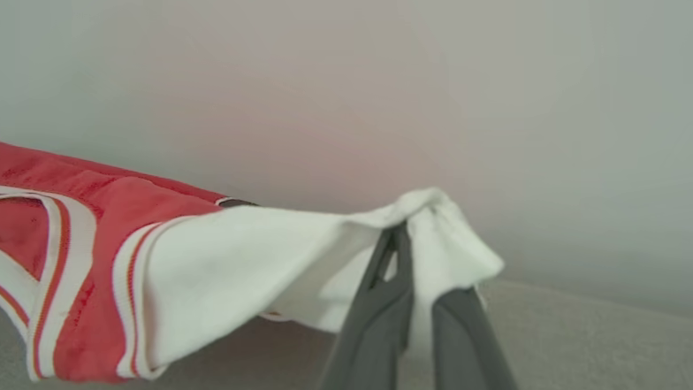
<question>Please verify whether the lens is less than 40 cm from the spot at (592, 385).</question>
<answer>yes</answer>
<question>Can you see the plain pale wall?</question>
<answer>yes</answer>
<question>i need the depth for the spot at (510, 254)
A rough figure will do. Use a full sentence.</question>
<answer>Measured from the camera, the spot at (510, 254) is 42 cm away.</answer>
